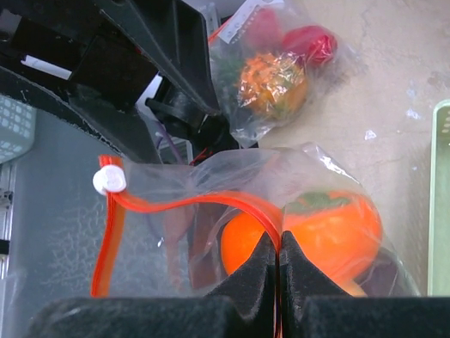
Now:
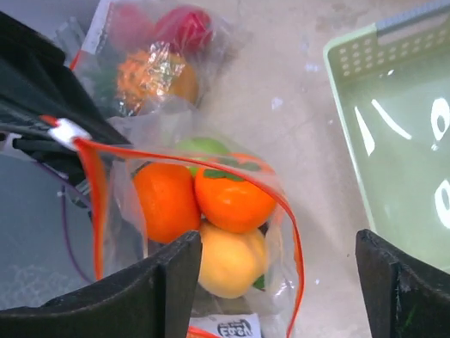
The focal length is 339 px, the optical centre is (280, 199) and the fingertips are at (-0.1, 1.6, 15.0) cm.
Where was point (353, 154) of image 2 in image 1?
[433, 204]
